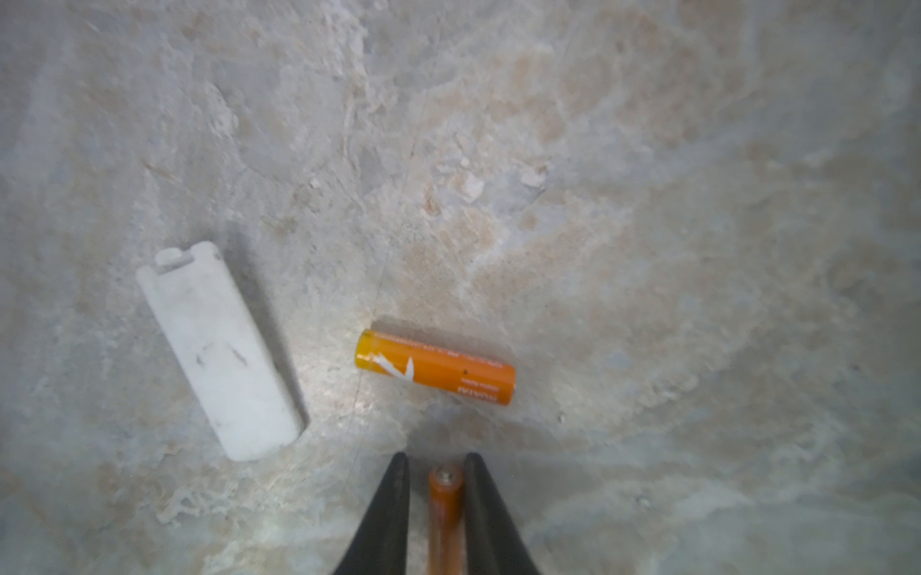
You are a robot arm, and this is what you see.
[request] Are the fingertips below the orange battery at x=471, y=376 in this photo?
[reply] Yes.
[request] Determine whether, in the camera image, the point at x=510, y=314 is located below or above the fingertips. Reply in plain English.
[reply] In the camera image, the point at x=510, y=314 is above the fingertips.
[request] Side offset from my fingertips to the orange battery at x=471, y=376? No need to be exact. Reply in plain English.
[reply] 1 centimetre to the right, approximately.
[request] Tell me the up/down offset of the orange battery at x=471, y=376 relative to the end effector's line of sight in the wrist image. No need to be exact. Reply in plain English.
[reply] Roughly 3 centimetres up.
